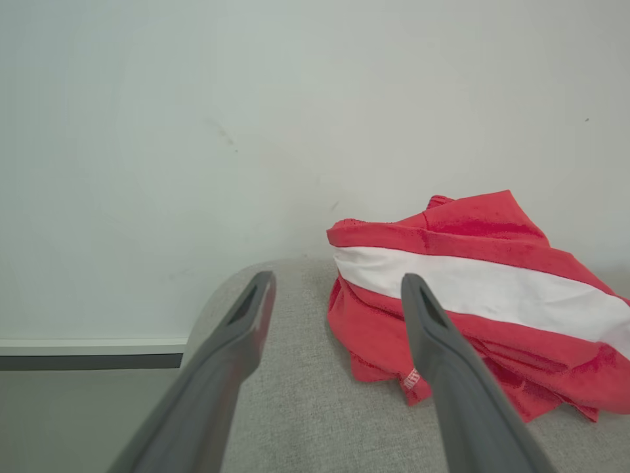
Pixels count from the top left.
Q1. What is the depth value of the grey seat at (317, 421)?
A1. 19.6 cm

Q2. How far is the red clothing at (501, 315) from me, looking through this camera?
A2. 19.0 cm

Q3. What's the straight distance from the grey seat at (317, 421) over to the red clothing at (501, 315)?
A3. 13.6 cm

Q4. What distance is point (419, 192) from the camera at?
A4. 49.1 cm

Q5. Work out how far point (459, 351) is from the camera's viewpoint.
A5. 7.1 cm

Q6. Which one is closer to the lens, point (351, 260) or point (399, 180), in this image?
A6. point (351, 260)

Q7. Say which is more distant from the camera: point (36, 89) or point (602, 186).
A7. point (602, 186)

